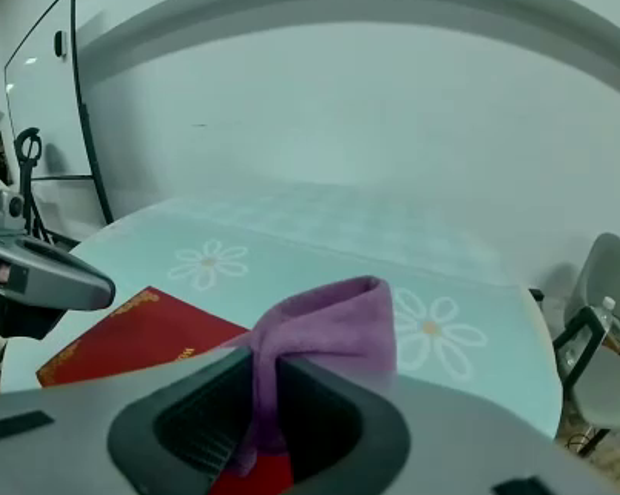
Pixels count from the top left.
Of the cloth at (x=323, y=323) and the book at (x=139, y=338), the one farther from the camera is the book.
Of the spot at pixel (x=306, y=285) and the spot at pixel (x=333, y=259), the one farther from the camera is the spot at pixel (x=333, y=259).
Of the spot at pixel (x=473, y=182) and the spot at pixel (x=288, y=295), the one farther from the camera is the spot at pixel (x=473, y=182).
Of the spot at pixel (x=425, y=277) and the spot at pixel (x=237, y=120), the one farther from the camera is the spot at pixel (x=237, y=120).
